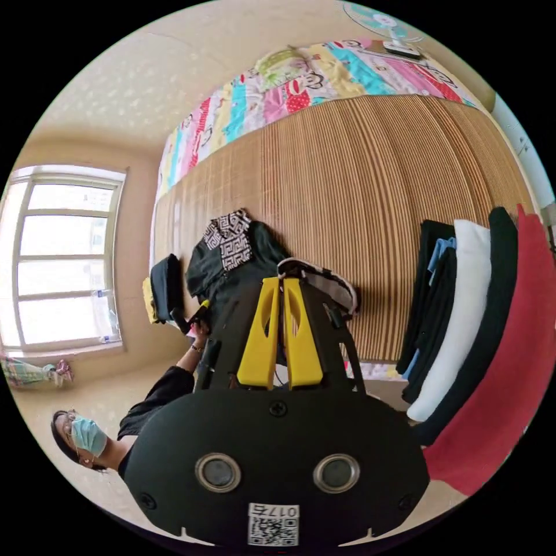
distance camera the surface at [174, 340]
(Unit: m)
Approx. 1.639 m
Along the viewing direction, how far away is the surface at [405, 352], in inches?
Approx. 11.2 in
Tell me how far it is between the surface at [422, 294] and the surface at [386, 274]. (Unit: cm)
Approx. 9.5 cm
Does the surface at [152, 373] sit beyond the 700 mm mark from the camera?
Yep
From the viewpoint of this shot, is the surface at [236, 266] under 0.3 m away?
Nope
